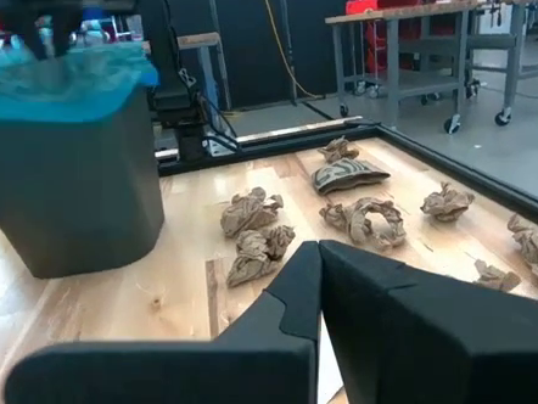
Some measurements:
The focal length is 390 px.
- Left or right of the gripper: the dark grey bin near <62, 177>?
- left
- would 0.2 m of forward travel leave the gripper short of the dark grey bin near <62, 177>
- yes
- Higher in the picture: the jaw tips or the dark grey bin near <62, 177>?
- the dark grey bin near <62, 177>
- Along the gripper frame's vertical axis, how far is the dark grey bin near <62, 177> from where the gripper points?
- 0.063 m down
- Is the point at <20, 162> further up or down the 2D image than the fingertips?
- up
